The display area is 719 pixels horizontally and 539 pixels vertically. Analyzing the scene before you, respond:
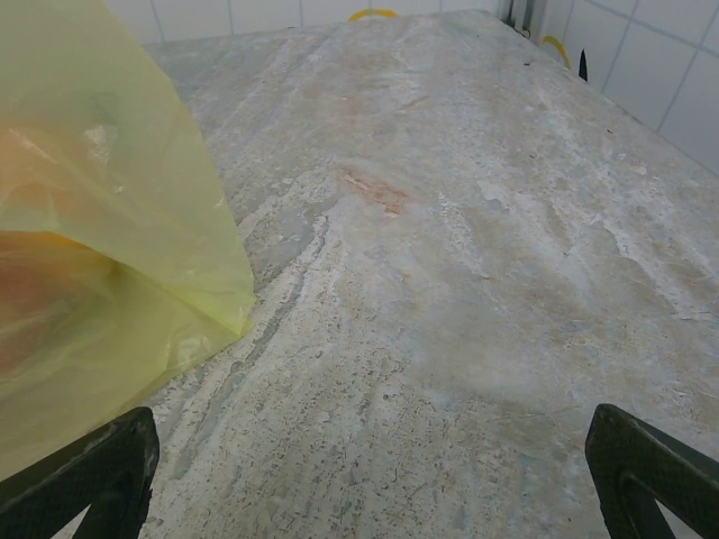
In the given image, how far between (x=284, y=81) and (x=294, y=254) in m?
0.203

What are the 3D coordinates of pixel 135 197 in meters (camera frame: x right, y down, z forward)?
(-0.070, -0.022, 0.133)

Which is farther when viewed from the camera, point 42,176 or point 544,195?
point 544,195

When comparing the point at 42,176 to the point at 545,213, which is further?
the point at 545,213

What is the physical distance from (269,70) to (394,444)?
12.94 inches

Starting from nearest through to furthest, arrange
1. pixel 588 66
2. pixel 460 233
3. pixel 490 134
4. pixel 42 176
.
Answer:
pixel 42 176, pixel 460 233, pixel 490 134, pixel 588 66

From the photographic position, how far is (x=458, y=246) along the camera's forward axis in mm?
204

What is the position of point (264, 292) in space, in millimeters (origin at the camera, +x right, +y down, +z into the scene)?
(-42, 10, 188)

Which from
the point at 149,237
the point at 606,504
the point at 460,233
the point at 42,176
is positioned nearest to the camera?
the point at 606,504

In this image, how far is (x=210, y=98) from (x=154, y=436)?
0.297 meters

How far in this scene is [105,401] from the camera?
15.2 centimetres

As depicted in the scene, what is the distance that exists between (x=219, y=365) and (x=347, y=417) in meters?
0.053

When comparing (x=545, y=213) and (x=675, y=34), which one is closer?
(x=545, y=213)

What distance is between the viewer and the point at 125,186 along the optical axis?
0.426 feet

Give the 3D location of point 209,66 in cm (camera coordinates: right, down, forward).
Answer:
(-13.3, -17.5, 37.6)

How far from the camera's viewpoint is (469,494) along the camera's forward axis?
5.05 inches

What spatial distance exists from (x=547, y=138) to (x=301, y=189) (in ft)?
0.506

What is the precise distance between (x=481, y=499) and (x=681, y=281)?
130 mm

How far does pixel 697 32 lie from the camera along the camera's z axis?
30.8 centimetres

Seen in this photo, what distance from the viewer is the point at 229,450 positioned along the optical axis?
14.0cm

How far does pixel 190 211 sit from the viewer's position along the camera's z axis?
0.151 meters

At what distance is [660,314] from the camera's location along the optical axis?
0.171 meters

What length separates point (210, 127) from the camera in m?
0.297
